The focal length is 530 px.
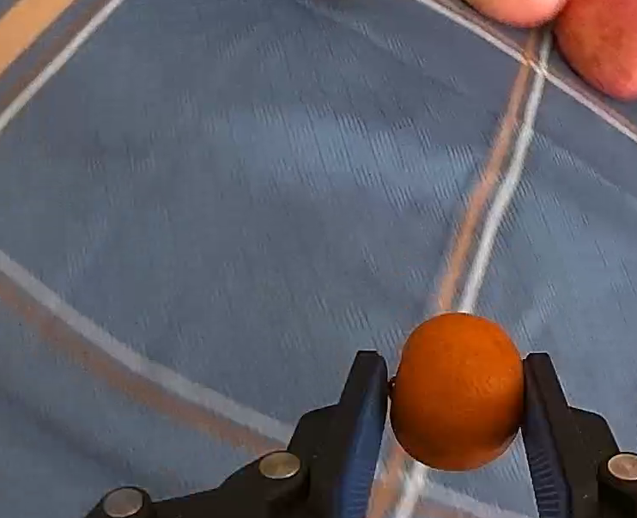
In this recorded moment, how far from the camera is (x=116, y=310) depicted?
169mm

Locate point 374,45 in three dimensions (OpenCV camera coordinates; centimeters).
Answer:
(2.3, -9.9, 23.2)

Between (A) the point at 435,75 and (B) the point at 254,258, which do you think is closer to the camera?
(B) the point at 254,258

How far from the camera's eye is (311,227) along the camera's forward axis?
0.640ft

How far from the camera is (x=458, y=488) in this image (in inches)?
6.84

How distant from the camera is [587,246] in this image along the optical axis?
220 millimetres

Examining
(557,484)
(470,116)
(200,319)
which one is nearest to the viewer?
(557,484)

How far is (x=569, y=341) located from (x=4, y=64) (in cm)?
26.9

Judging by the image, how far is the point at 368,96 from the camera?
8.69 inches

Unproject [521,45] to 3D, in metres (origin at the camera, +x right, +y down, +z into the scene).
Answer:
(0.108, -0.119, 0.258)

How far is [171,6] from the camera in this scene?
0.21 meters

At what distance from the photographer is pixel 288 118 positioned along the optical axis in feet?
0.68

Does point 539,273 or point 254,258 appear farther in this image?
point 539,273

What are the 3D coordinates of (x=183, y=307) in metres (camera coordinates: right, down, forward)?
(-0.046, 0.017, 0.175)

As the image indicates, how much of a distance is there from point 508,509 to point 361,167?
146mm

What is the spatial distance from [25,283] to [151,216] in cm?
5.3

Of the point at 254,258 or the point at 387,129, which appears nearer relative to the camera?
the point at 254,258

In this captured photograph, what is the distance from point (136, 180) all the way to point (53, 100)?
0.05 m

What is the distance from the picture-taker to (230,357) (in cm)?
17.3

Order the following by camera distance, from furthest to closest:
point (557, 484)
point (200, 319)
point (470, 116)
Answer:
point (470, 116) → point (200, 319) → point (557, 484)

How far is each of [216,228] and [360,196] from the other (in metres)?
0.06

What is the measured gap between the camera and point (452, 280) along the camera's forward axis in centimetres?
20.2

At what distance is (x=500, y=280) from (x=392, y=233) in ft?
0.16
